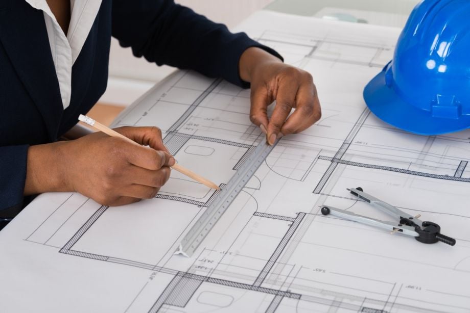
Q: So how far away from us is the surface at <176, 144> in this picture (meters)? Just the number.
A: 1.108
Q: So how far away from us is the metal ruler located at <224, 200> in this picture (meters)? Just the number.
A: 0.995
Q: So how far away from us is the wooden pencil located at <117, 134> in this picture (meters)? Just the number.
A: 0.987
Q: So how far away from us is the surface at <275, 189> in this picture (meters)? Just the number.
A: 1.012
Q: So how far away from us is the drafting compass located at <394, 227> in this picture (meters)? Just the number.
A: 0.932
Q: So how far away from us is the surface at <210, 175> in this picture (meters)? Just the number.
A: 1.043
